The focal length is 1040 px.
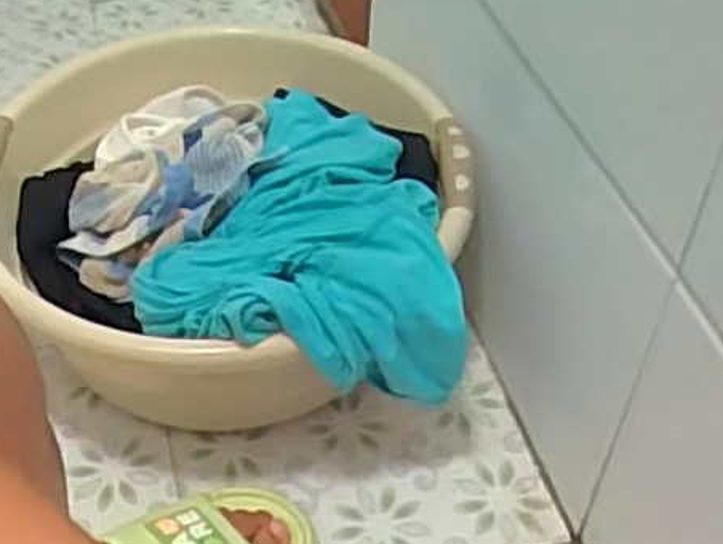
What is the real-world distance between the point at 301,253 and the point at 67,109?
14.15 inches

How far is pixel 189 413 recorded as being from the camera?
87.9cm

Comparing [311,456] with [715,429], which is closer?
[715,429]

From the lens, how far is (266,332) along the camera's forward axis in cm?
73.0

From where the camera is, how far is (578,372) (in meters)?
0.945

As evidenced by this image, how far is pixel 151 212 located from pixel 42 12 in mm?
698

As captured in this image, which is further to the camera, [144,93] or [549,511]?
[144,93]

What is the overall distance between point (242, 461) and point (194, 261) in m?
0.187

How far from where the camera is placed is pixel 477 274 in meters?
0.936

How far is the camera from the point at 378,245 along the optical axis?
0.774 metres

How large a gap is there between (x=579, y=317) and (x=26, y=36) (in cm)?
86.5

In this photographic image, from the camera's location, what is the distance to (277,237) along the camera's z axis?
80.2 cm

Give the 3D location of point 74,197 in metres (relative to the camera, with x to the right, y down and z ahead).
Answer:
(-0.260, -0.067, 0.928)

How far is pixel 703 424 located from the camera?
73.6cm

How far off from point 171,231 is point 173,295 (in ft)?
0.247

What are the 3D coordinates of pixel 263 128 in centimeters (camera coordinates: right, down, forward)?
(-8.9, -13.0, 93.7)

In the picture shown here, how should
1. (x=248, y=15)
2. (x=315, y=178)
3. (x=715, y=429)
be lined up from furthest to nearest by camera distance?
1. (x=248, y=15)
2. (x=315, y=178)
3. (x=715, y=429)

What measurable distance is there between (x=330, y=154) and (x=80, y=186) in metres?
0.234

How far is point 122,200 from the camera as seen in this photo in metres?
0.888

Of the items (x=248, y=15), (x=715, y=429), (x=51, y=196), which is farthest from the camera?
(x=248, y=15)

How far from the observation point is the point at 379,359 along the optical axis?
759 mm

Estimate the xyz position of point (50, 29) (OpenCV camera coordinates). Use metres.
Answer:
(-0.424, -0.330, 1.389)
